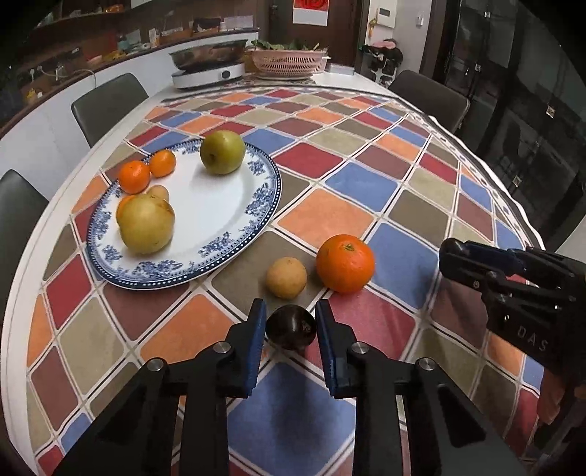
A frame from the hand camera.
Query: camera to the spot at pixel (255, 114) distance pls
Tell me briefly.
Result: From where the picture was taken, the spot at pixel (255, 114) is about 13.7 inches away.
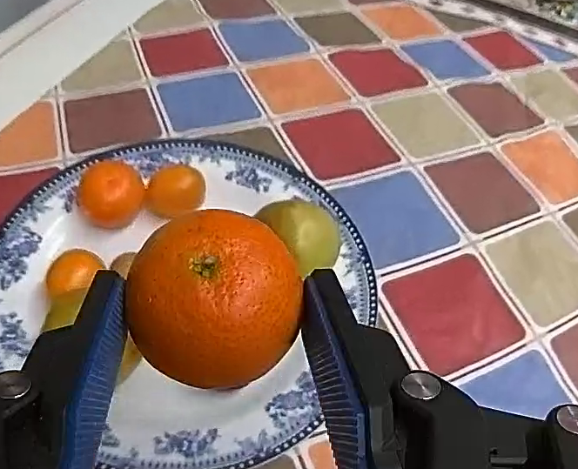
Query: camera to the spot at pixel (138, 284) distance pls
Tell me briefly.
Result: From where the picture was taken, the spot at pixel (138, 284) is about 4.3 inches away.
